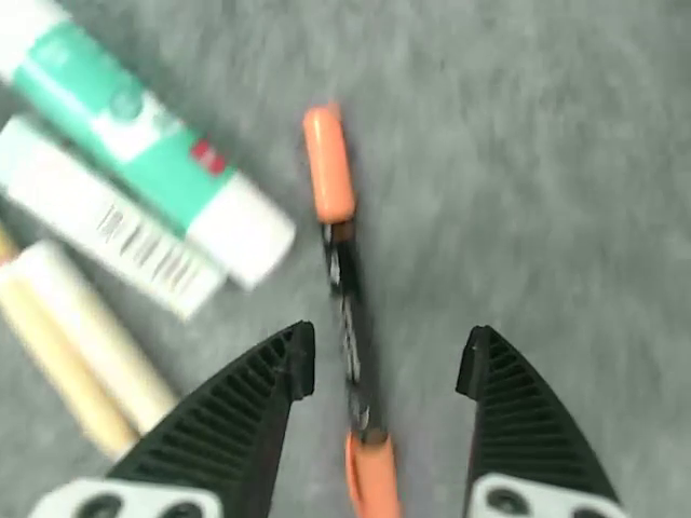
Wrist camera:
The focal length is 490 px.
the point at (287, 189)–the grey carpet located at (560, 162) distance: 8 cm.
the point at (165, 381) vs the glue stick located at (140, 146) depth delta: 4 cm.
the grey carpet located at (560, 162) distance from lens: 14 cm.
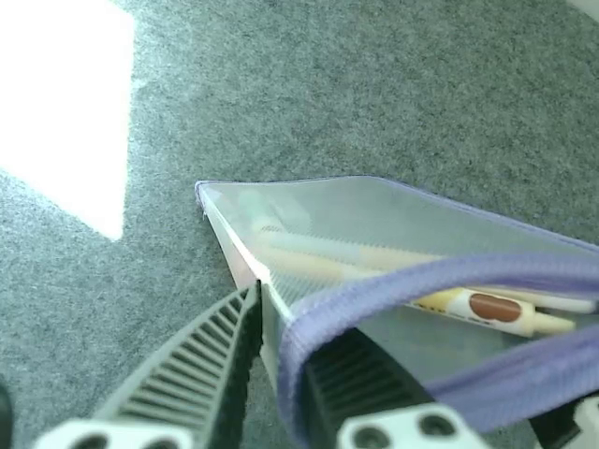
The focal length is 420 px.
the point at (167, 33)–the point at (315, 72) distance: 11 cm.
the point at (572, 21) distance from lens: 40 cm.
